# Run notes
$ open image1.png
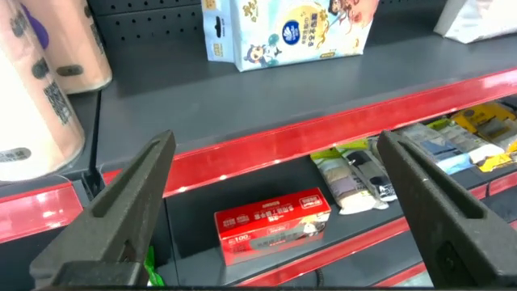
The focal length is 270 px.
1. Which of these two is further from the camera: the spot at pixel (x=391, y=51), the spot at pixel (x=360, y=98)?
the spot at pixel (x=391, y=51)
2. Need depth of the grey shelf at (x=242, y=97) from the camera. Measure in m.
0.337 m
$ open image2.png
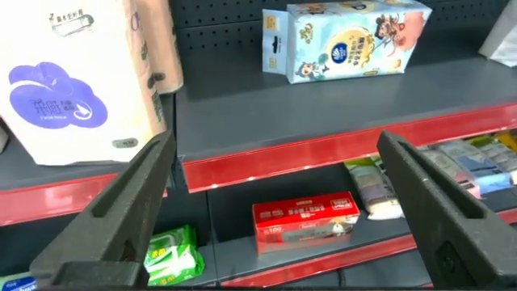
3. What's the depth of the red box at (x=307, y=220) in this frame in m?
0.589 m
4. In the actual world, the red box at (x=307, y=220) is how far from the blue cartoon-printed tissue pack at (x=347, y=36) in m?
0.379 m
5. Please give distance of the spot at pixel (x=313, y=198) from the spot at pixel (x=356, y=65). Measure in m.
0.322 m
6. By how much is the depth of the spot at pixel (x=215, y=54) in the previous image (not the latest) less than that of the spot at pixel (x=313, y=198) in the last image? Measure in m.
0.223 m
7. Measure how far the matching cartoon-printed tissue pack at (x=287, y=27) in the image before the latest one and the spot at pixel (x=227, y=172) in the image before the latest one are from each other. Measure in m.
0.211 m
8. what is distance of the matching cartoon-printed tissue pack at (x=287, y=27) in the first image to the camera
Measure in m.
0.355 m
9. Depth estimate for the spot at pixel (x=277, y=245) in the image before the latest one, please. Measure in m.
0.587 m
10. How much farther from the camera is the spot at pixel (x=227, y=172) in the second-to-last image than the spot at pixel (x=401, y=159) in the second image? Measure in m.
0.181 m
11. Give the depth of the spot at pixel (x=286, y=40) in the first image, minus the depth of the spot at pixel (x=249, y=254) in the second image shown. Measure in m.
-0.302 m
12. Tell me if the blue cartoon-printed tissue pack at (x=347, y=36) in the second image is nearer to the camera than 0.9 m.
yes
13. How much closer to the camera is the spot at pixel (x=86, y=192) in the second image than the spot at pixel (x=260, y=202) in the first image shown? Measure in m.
0.240 m
